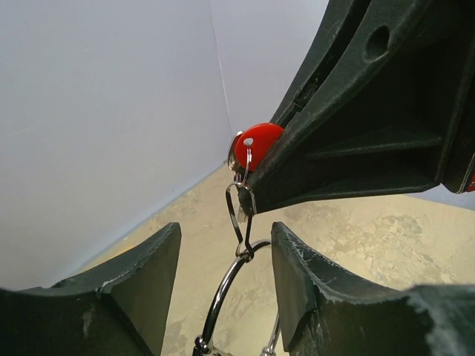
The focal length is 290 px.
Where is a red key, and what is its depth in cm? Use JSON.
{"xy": [261, 136], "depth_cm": 11.1}
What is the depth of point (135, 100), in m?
0.646
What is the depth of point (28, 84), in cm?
48.6
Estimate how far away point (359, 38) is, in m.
0.086
